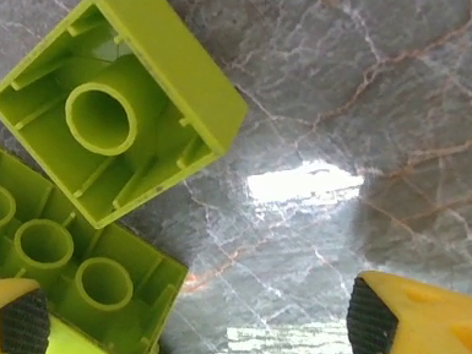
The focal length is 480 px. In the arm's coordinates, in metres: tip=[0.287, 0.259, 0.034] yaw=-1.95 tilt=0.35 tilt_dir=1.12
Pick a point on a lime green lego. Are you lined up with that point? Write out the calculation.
Lime green lego: at (109, 141)
Going straight down, the gripper lands at: (223, 232)
Gap right in the image: about -0.017 m
Gap up in the image: about 0.030 m
Image right, in the arm's axes = (cos(yaw), sin(yaw)) = (cos(-1.95), sin(-1.95)) = (-0.370, -0.929)
Image up, in the arm's axes = (-sin(yaw), cos(yaw)) = (0.929, -0.370)
Move = gap right * image right + gap up * image up = -0.017 * (-0.370, -0.929) + 0.030 * (0.929, -0.370) = (0.034, 0.005) m
Target = tip + move = (0.287, 0.259) + (0.034, 0.005) = (0.321, 0.264) m
Length of the move = sqrt(0.034^2 + 0.005^2) = 0.034 m
Lined up (within 0.02 m)? 0.034 >= 0.02, so no
